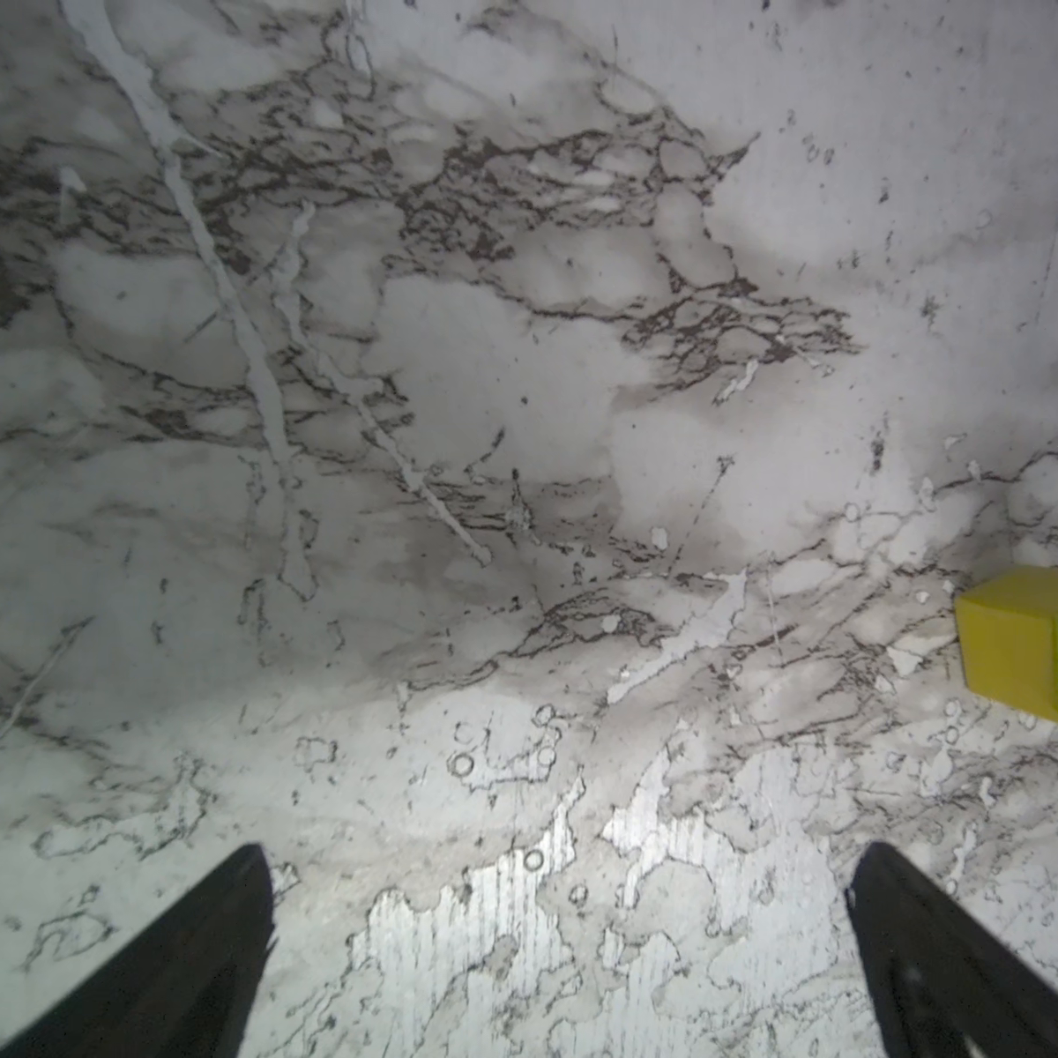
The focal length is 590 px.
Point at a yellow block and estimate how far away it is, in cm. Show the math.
Location: (1006, 611)
Edge pixels: (989, 697), (1055, 569)
Apparent span = sqrt((1055 - 989)**2 + (697 - 569)**2) = 144 px
Real span ~ 4.0 cm
Depth = focal length * real span / apparent span = 590 * 4.0 / 144 = 16.4 cm
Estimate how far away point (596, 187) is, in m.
0.139
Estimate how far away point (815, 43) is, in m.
0.152
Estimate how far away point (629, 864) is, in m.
0.156
